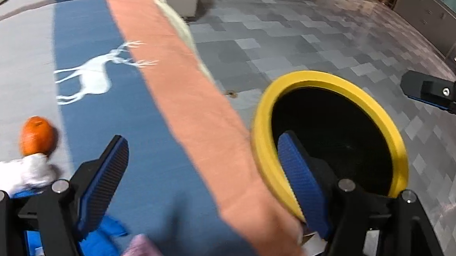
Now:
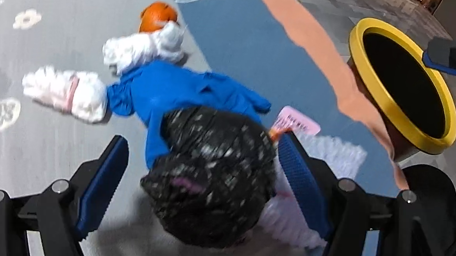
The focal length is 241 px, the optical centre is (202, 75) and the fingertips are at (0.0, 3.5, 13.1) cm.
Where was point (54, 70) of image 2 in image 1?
out of view
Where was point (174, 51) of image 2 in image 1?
[40, 179]
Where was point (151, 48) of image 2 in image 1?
[21, 178]
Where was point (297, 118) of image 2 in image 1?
[145, 249]
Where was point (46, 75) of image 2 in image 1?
out of view
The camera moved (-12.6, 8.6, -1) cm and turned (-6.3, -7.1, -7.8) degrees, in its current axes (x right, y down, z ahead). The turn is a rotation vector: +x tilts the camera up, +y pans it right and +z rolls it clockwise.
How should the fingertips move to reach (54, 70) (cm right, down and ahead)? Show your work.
Match in image 1: out of view, so can't triangulate
Estimated depth ≈ 17.2 cm
Right of the camera ≈ -12.3 cm
Down from the camera ≈ -0.4 cm
Offset = (right, down, depth) − fingertips = (-12.3, -0.4, 17.2) − (0.0, 3.5, 13.1) = (-12.3, -3.9, 4.1) cm
Between the fingers? no
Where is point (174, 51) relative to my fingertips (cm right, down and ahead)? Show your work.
Match in image 1: (40, 179)
Lens distortion: too large to triangulate
Estimated depth ≈ 23.1 cm
Right of the camera = (x − centre x) × depth ÷ focal length = (174 − 202) × 23.1 ÷ 241 = -2.7 cm
Down from the camera = (y − centre y) × depth ÷ focal length = (51 − 75) × 23.1 ÷ 241 = -2.3 cm
Offset = (right, down, depth) − fingertips = (-2.7, -2.3, 23.1) − (0.0, 3.5, 13.1) = (-2.7, -5.8, 10.0) cm
Between the fingers? no
